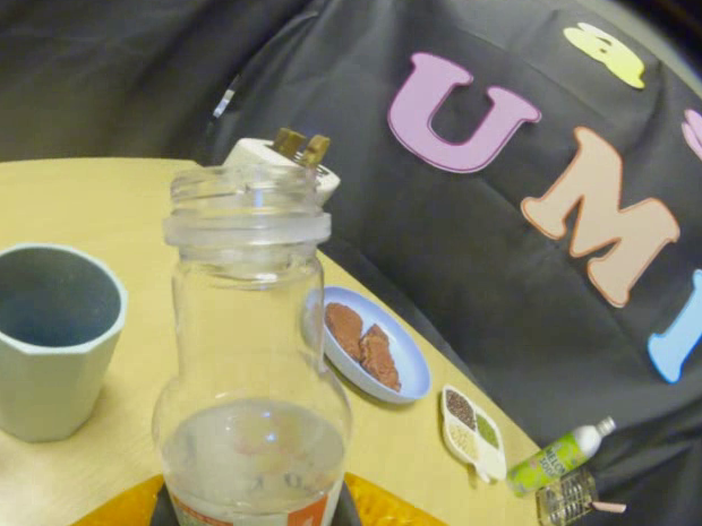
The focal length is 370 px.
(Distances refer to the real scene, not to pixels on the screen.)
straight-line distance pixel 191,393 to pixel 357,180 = 857 millimetres.
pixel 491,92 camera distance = 730 millimetres.
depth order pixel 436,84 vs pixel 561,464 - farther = Pixel 436,84.
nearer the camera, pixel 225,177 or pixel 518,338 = Pixel 225,177.
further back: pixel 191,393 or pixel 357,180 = Pixel 357,180.
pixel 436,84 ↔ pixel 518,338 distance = 692 millimetres.
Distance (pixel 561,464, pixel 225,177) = 585 millimetres.
